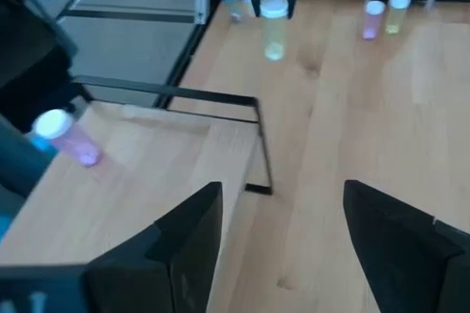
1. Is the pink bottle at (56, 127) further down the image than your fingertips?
no
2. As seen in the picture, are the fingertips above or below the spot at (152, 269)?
above
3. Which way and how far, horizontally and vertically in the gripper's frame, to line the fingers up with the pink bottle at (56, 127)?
left: 17.7 centimeters, down: 2.4 centimeters
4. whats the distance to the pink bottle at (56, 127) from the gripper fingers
about 23.0 centimeters
